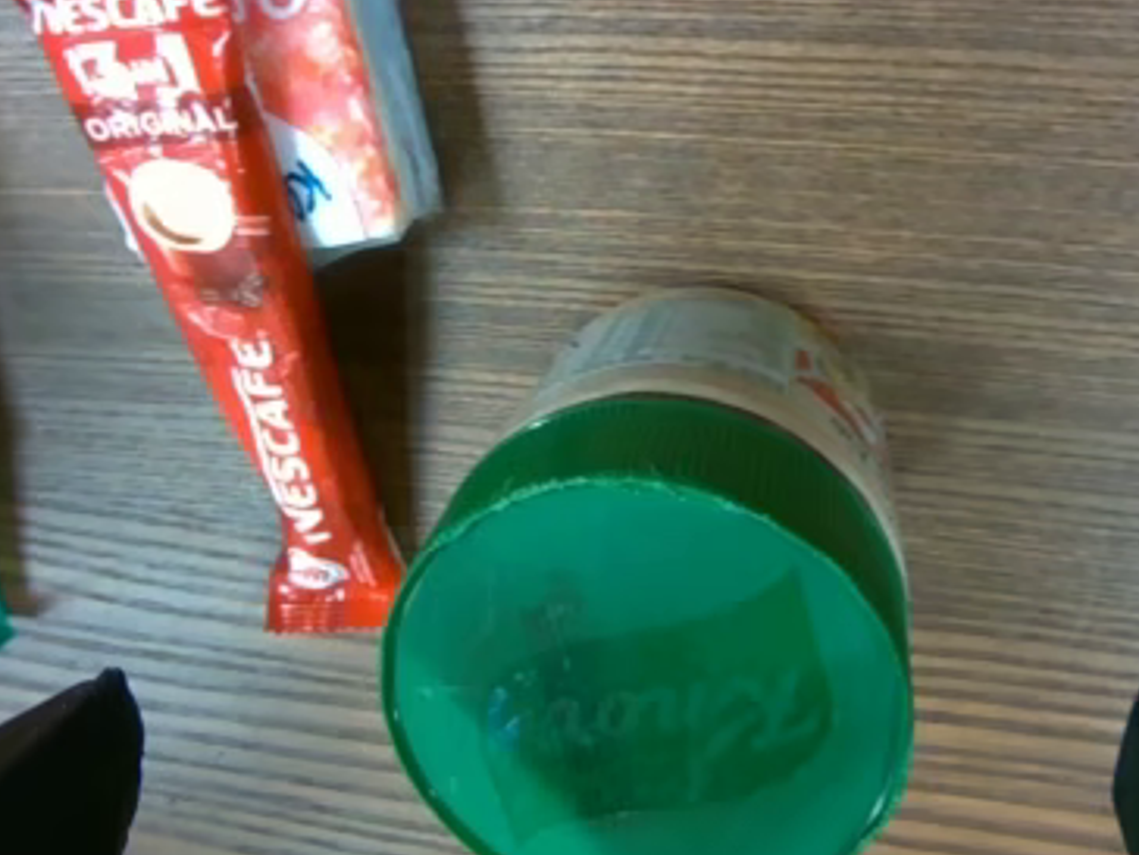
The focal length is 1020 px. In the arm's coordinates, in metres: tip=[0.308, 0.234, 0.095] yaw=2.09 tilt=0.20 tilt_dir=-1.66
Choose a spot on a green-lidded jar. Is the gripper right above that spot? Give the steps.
Green-lidded jar: at (649, 696)
Where the gripper would land: (660, 606)
Gap right in the image ≈ -0.002 m
Gap up in the image ≈ -0.013 m
Image right, in the arm's axes = (cos(yaw), sin(yaw)) = (cos(2.09), sin(2.09)) = (-0.496, 0.868)
Image up, in the arm's axes = (-sin(yaw), cos(yaw)) = (-0.868, -0.496)
Move = gap right × image right + gap up × image up = -0.002 × (-0.496, 0.868) + (-0.013) × (-0.868, -0.496) = (0.012, 0.005) m
Target = tip + move = (0.308, 0.234) + (0.012, 0.005) = (0.320, 0.239) m
Distance to move = √(0.012² + 0.005²) = 0.013 m
Lined up (within 0.02 m)? 0.013 < 0.02, so yes
